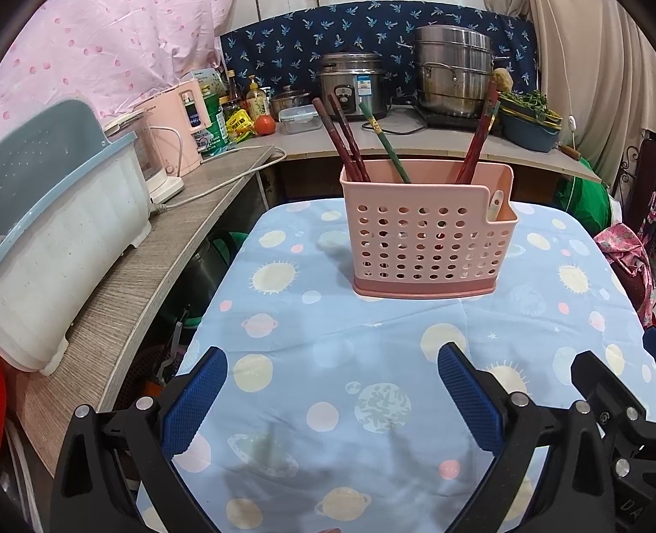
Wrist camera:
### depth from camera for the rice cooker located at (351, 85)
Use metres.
0.715

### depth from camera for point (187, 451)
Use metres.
0.188

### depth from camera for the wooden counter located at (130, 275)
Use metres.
0.305

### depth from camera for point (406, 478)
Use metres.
0.158

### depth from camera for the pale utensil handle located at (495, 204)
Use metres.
0.253

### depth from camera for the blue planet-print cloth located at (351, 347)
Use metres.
0.263

